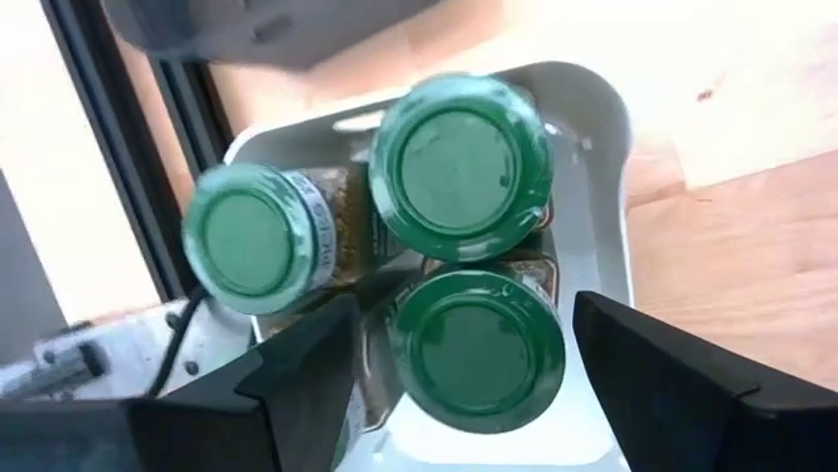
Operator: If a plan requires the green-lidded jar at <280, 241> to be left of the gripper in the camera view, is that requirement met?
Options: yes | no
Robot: yes
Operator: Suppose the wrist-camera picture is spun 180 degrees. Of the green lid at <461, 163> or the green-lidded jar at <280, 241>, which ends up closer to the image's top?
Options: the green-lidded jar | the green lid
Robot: the green-lidded jar
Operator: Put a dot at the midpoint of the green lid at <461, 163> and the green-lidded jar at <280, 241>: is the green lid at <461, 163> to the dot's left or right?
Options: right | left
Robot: right
